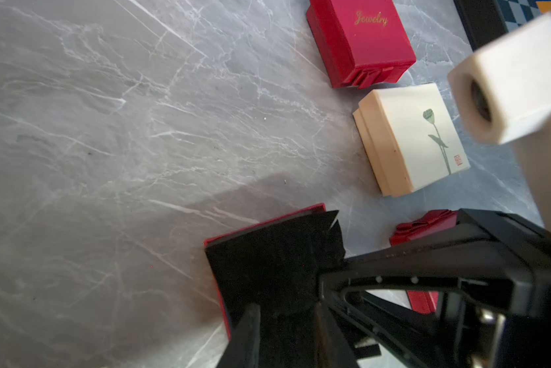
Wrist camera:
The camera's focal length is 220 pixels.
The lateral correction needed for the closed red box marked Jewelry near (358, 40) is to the right.
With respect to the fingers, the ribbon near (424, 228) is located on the right.
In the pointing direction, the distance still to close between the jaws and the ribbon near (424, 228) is 10.5 centimetres.
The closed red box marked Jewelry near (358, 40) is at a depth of 19.4 centimetres.
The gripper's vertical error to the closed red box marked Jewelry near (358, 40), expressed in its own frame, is 10.9 centimetres up.
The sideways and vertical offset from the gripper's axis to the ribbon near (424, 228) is 12.6 centimetres right and 3.5 centimetres down.
